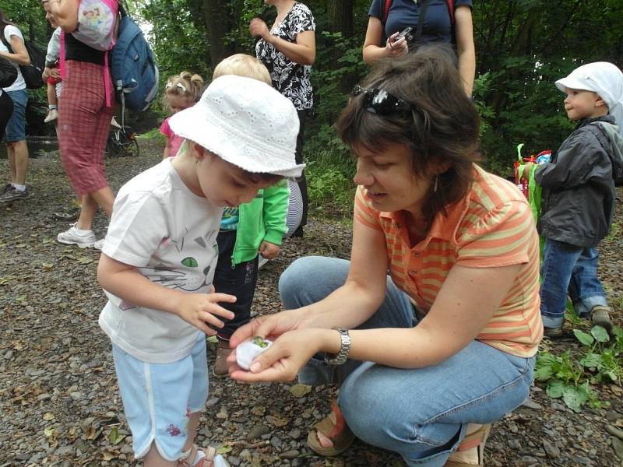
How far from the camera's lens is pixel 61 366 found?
2.26m

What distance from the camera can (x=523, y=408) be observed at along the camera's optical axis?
203cm

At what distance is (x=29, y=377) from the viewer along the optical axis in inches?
85.4

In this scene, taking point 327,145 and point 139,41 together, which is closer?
point 139,41

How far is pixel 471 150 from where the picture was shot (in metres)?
1.30

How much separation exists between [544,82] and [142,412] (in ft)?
20.9

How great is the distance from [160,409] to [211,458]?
45cm

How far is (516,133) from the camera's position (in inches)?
252

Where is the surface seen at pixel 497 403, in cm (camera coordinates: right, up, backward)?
(59, -54, -147)

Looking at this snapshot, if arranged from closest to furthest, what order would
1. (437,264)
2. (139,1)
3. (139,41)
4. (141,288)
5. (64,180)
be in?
(141,288) < (437,264) < (139,41) < (64,180) < (139,1)

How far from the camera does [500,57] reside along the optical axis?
7.05m

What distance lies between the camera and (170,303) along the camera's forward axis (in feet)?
4.08

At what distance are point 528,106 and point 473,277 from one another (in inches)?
226

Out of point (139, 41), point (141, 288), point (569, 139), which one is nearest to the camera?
point (141, 288)

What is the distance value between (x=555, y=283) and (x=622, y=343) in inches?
17.0

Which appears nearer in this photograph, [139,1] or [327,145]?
[327,145]

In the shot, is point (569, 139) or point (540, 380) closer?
point (540, 380)

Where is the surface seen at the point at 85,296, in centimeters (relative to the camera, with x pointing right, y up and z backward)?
(-143, -40, -293)

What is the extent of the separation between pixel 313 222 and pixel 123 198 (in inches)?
136

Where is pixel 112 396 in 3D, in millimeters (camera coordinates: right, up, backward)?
(-887, -727, -2070)

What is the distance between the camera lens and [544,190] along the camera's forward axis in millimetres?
2758

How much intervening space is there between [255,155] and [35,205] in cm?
442

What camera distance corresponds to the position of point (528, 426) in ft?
6.31
